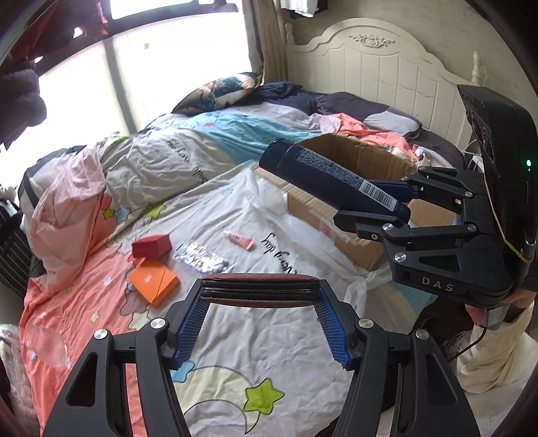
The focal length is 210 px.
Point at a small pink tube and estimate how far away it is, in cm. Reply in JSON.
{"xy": [240, 239], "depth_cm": 42.8}
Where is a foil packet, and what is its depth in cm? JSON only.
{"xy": [201, 259], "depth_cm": 40.3}
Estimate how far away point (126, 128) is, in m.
1.014
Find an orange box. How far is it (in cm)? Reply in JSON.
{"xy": [153, 280], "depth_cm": 35.7}
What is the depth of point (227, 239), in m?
0.441
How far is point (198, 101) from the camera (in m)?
0.759
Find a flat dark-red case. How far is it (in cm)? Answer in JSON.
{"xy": [260, 286], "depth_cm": 10.1}
